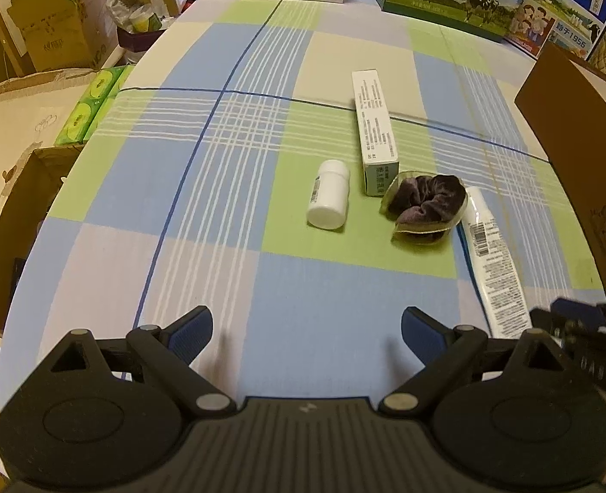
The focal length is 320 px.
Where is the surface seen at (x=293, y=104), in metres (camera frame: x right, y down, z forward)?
(-0.010, -0.139, 0.295)

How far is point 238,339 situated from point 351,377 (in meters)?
0.073

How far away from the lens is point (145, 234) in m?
0.215

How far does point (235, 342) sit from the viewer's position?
18.8 centimetres

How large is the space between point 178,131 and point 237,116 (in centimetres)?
5.7

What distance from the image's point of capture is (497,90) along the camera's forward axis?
1.210 feet

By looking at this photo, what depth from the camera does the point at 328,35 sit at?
371 millimetres

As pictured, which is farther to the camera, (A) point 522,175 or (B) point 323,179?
(A) point 522,175

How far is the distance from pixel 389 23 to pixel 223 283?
1.586 ft

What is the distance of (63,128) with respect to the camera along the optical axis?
489mm

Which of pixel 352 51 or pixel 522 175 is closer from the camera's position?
pixel 522 175

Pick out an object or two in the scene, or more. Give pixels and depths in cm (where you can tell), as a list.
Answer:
- checked tabletop [213,225]: 22.5 cm
- small white bottle [328,194]: 21.6 cm
- long carton [375,131]: 23.1 cm
- dark scrunchie [426,208]: 20.2 cm
- brown box [583,156]
- white tube [491,260]: 21.8 cm

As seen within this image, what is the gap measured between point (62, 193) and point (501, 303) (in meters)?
0.373

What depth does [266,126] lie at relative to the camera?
27.7cm

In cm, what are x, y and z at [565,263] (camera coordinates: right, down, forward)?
(26.1, 2.1, 24.1)

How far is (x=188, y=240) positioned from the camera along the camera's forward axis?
21.7 centimetres

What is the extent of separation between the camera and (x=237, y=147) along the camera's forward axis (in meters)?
0.261

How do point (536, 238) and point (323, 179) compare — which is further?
point (536, 238)
